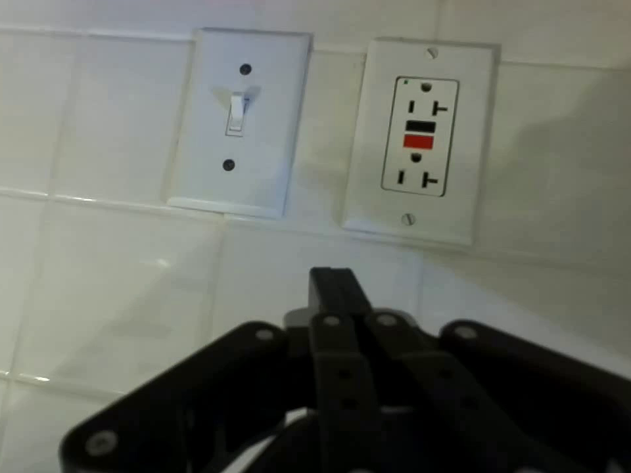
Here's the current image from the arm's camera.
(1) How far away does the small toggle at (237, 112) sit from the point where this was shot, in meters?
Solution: That's 0.283 m.
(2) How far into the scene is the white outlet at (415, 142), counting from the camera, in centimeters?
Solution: Maybe 26.5 cm.
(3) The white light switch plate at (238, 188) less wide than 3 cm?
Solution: no
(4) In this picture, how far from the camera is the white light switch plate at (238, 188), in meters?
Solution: Somewhere near 0.275 m.
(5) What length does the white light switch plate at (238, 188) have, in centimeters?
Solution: Around 11.3 cm long.
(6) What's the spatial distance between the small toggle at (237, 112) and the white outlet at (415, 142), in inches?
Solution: Roughly 4.0 in.
